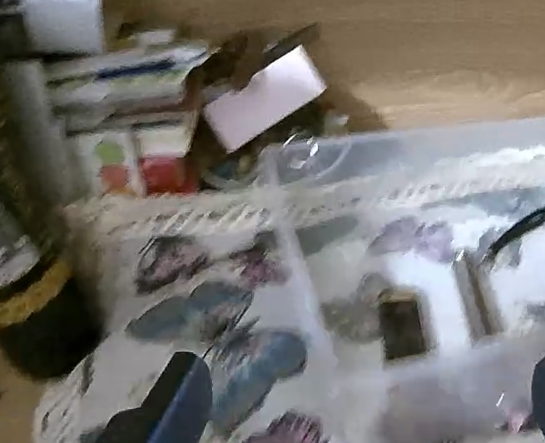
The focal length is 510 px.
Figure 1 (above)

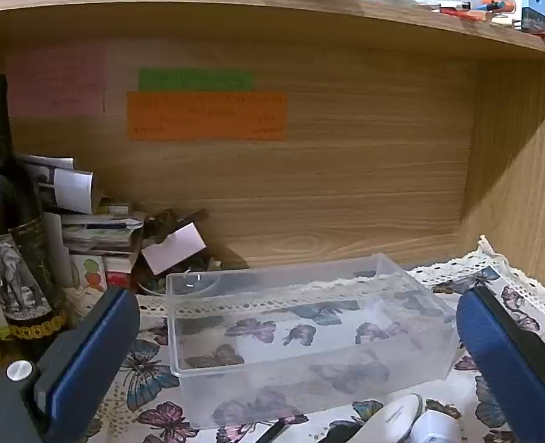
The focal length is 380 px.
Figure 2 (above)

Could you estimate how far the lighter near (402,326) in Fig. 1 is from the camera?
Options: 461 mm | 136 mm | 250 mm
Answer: 250 mm
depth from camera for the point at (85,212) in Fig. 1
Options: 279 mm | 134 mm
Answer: 279 mm
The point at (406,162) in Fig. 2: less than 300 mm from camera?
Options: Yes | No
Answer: No
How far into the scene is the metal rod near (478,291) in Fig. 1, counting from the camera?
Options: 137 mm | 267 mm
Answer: 267 mm
